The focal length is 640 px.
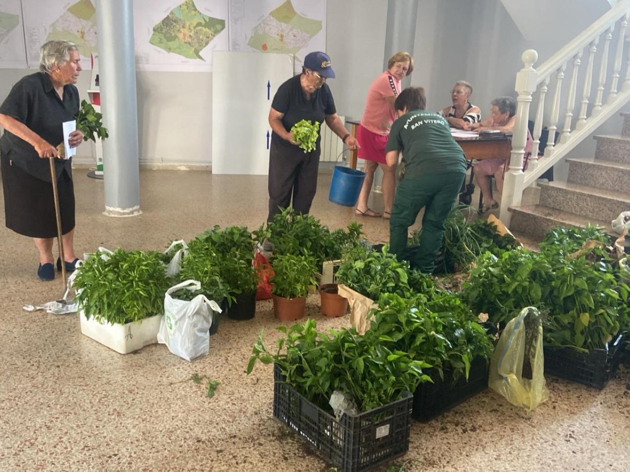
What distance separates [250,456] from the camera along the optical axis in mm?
2543

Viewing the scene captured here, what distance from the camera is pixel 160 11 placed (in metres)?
7.84

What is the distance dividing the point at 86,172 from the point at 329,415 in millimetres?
6489

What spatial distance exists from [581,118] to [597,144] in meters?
0.33

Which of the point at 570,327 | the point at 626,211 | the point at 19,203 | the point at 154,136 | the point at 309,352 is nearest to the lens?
the point at 309,352

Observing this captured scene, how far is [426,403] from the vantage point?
284 cm

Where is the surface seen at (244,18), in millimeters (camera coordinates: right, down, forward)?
(-903, -2772, 8069)

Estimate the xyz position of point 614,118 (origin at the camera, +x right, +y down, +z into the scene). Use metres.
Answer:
(3.41, -1.34, 7.48)

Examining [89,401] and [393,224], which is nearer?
[89,401]

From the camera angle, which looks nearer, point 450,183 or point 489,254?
point 489,254

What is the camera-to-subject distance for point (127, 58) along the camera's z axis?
18.3ft

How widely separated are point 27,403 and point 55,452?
1.43 ft

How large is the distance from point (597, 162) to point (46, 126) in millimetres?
4538

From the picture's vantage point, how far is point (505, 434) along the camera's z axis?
283 centimetres

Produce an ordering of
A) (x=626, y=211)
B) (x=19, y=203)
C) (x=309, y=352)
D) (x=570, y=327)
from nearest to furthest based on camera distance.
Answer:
1. (x=309, y=352)
2. (x=570, y=327)
3. (x=19, y=203)
4. (x=626, y=211)

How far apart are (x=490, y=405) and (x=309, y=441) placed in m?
0.98

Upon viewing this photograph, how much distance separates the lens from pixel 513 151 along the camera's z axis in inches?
222

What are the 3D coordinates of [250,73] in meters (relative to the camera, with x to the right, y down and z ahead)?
(-0.82, -2.07, 8.09)

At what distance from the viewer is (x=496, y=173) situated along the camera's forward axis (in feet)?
20.6

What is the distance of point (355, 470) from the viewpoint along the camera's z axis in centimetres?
241

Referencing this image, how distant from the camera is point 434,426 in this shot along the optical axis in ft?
9.39

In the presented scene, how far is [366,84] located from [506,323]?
5.93 metres

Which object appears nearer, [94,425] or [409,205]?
[94,425]
